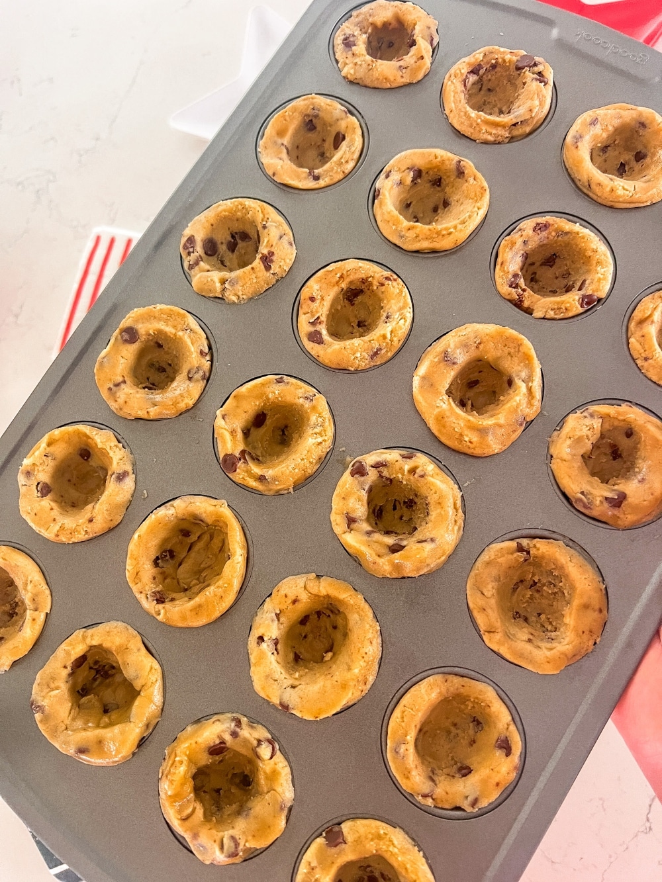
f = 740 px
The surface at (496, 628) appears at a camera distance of 0.24 meters.
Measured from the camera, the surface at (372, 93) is 0.28 meters away.
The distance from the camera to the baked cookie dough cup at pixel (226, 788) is 0.24 meters.
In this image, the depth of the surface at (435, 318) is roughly 0.26 meters.
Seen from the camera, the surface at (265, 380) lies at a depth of 0.26 meters.
